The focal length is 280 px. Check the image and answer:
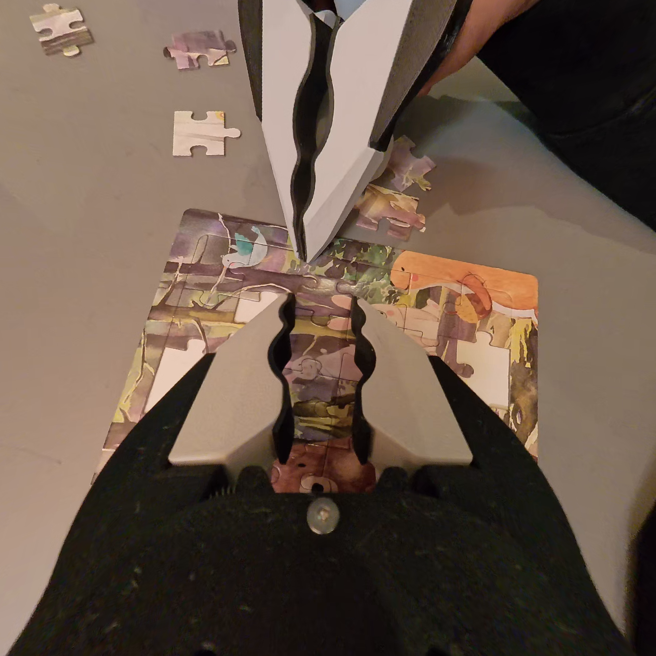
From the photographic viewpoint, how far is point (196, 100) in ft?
0.597

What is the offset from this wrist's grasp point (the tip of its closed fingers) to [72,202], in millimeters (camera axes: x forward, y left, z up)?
(7, 148, 58)

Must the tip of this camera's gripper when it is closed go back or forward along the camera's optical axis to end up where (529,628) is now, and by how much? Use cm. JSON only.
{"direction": "back", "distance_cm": 11.4}

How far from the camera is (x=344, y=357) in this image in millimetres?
150

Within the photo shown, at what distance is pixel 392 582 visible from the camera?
0.139ft

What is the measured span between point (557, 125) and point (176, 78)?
0.250 m

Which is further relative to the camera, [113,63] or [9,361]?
[113,63]

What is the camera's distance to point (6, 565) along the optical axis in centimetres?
12.1

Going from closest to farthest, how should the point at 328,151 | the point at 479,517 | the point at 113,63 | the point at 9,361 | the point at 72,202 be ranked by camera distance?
the point at 479,517 < the point at 328,151 < the point at 9,361 < the point at 72,202 < the point at 113,63

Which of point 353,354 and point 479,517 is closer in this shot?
point 479,517

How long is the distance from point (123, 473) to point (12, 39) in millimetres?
302

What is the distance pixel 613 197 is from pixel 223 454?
0.275 m

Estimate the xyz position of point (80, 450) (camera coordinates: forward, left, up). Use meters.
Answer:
(0.132, 0.119, -0.059)

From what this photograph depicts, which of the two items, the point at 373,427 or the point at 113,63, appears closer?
the point at 373,427

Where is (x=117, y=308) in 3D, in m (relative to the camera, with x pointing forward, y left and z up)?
(0.149, 0.114, 0.011)

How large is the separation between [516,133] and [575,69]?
47mm

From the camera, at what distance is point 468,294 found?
16.4cm

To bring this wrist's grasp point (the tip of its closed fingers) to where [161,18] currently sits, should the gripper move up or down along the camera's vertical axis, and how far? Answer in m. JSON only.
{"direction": "up", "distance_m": 0.205}

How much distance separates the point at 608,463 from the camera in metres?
0.147

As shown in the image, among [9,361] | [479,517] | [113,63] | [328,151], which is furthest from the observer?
[113,63]

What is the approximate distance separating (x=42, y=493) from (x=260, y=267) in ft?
0.489

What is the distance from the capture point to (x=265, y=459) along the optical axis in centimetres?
7.0

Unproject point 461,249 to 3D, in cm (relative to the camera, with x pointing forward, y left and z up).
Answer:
(17.1, -8.2, 4.9)

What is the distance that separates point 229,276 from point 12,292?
113 mm

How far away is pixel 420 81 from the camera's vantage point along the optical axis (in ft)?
0.308

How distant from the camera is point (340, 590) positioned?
0.042m

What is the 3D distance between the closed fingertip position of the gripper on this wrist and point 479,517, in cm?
11.5
